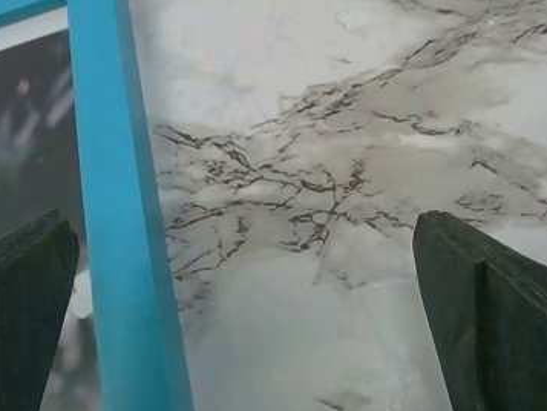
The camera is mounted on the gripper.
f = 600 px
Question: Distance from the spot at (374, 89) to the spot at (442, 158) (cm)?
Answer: Approx. 3.5 centimeters.

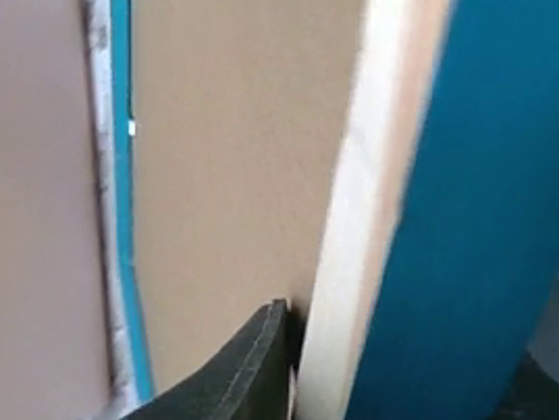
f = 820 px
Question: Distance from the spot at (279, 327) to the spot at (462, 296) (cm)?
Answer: Approx. 5.0 centimeters.

